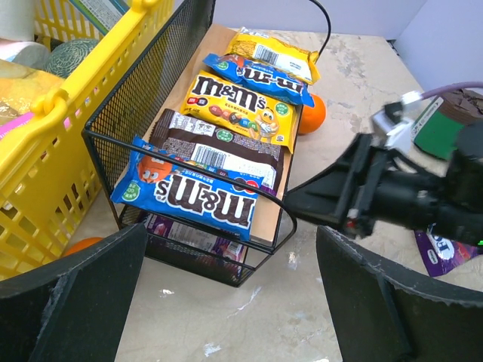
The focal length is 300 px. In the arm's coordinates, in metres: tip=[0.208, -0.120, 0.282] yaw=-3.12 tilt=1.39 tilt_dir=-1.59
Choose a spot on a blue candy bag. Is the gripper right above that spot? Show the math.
Blue candy bag: pixel (259, 77)
Going straight down, the gripper lands at: (187, 310)
Error right in the image ≈ 0.044 m
Error up in the image ≈ 0.227 m
Image right, in the arm's axes = (cos(yaw), sin(yaw)) = (cos(-3.12), sin(-3.12)) = (-1.000, -0.022)
Image up, in the arm's axes = (-sin(yaw), cos(yaw)) = (0.022, -1.000)
Move = error right · image right + error up · image up = 0.044 · (-1.000, -0.022) + 0.227 · (0.022, -1.000) = (-0.039, -0.228) m
New position = tip + move = (0.208, -0.120) + (-0.039, -0.228) = (0.169, -0.348) m
Length of the move = √((-0.039)² + (-0.228)²) = 0.231 m
Lined up (within 0.02 m)? 0.231 ≥ 0.02, so no
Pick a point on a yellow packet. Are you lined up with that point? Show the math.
Yellow packet: pixel (215, 101)
Going straight down, the gripper lands at: (187, 310)
Error right in the image ≈ -0.004 m
Error up in the image ≈ 0.178 m
Image right, in the arm's axes = (cos(yaw), sin(yaw)) = (cos(-3.12), sin(-3.12)) = (-1.000, -0.022)
Image up, in the arm's axes = (-sin(yaw), cos(yaw)) = (0.022, -1.000)
Move = error right · image right + error up · image up = -0.004 · (-1.000, -0.022) + 0.178 · (0.022, -1.000) = (0.008, -0.178) m
New position = tip + move = (0.208, -0.120) + (0.008, -0.178) = (0.216, -0.298) m
Length of the move = √(0.008² + (-0.178)²) = 0.178 m
Lined up (within 0.02 m)? 0.178 ≥ 0.02, so no
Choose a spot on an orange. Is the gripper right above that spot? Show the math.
Orange: pixel (312, 118)
Going straight down, the gripper lands at: (187, 310)
Error right in the image ≈ 0.184 m
Error up in the image ≈ 0.315 m
Image right, in the arm's axes = (cos(yaw), sin(yaw)) = (cos(-3.12), sin(-3.12)) = (-1.000, -0.022)
Image up, in the arm's axes = (-sin(yaw), cos(yaw)) = (0.022, -1.000)
Move = error right · image right + error up · image up = 0.184 · (-1.000, -0.022) + 0.315 · (0.022, -1.000) = (-0.177, -0.319) m
New position = tip + move = (0.208, -0.120) + (-0.177, -0.319) = (0.031, -0.439) m
Length of the move = √((-0.177)² + (-0.319)²) = 0.365 m
Lined up (within 0.02 m)? 0.365 ≥ 0.02, so no
